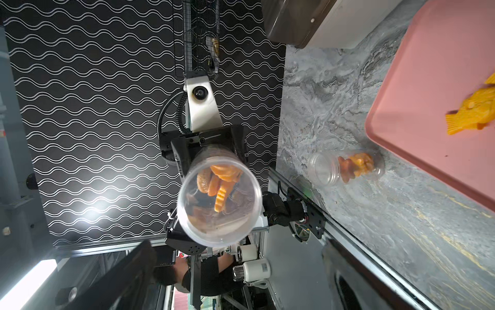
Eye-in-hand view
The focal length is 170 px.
Determine whether the pink tray at pixel x=444, y=61 is within 22 in of the end-effector fingertips. (yes/no)
Yes
How far do I shift left or right to line up with the jar at pixel x=348, y=165? Roughly is fine. Tell me briefly.
Estimate: 8 in to the right.
Estimate how much forward motion is left before the fingertips come level with the jar at pixel x=348, y=165. Roughly is fine. Tell me briefly.
9 in ahead.
